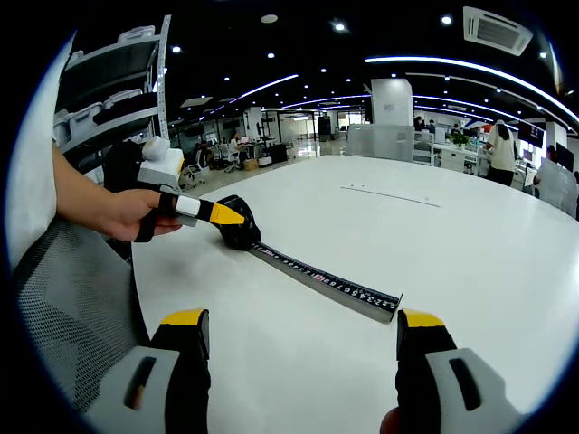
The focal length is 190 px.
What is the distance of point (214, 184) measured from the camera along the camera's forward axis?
12.251 ft

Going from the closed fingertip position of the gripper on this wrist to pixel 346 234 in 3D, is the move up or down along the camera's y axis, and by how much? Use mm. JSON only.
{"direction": "up", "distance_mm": 39}

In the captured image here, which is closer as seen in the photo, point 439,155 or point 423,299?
point 423,299

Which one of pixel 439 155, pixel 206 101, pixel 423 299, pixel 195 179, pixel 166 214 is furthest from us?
pixel 206 101

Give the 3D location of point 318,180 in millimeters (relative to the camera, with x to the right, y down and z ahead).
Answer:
(74, -144, 657)

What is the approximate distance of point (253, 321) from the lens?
0.19 m

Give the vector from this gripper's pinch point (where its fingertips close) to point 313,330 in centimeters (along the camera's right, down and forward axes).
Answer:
(1.2, 5.0, 4.9)

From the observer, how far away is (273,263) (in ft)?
0.90

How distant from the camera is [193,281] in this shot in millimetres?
251

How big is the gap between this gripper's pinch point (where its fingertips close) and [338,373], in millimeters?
80

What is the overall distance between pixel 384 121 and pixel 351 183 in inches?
207.02

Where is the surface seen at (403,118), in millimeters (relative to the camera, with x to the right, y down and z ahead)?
(2944, -2878, 4220)

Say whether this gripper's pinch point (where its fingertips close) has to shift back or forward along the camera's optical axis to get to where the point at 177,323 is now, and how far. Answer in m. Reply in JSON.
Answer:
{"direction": "back", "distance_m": 0.023}

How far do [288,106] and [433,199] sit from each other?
20.542ft

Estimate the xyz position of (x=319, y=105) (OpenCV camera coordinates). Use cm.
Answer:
(71.3, -375.5, 535.3)

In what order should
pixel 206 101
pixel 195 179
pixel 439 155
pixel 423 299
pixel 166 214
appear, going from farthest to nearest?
pixel 206 101 → pixel 195 179 → pixel 439 155 → pixel 166 214 → pixel 423 299

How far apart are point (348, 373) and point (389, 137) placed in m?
1.20

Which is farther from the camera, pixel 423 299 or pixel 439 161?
pixel 439 161

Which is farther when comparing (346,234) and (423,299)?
(346,234)

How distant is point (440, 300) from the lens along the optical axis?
0.17m

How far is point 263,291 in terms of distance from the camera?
0.23 metres

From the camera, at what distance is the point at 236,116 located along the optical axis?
5.44 meters

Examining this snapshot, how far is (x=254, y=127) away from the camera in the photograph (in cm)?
558.6

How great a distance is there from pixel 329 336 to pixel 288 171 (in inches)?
29.90

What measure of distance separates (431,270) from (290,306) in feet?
0.66

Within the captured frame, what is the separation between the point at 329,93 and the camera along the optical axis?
510.3cm

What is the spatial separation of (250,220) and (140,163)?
207 millimetres
